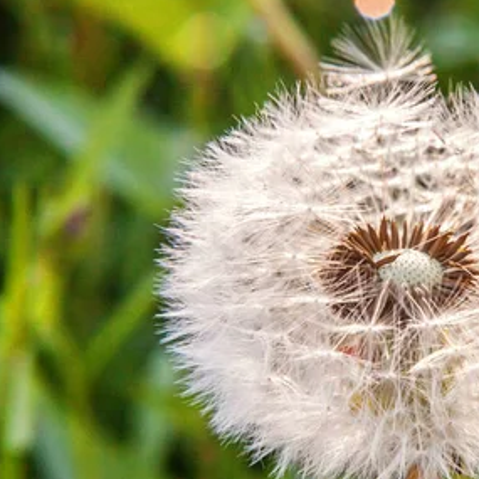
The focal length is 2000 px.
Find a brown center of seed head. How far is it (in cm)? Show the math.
Pixel: (397, 271)
Opposite edges: (321, 279), (474, 264)
Size in pixels = sqrt((474 - 321)^2 + (279 - 264)^2) = 154 px
Real size ≈ 1.5 cm
Distance = focal length * real size / size in pixels = 2000 * 1.5 / 154 = 19.5 cm
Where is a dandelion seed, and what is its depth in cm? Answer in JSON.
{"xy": [395, 274], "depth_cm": 19.0}
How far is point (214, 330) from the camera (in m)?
0.20
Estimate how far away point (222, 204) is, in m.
0.20
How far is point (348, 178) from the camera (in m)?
0.20
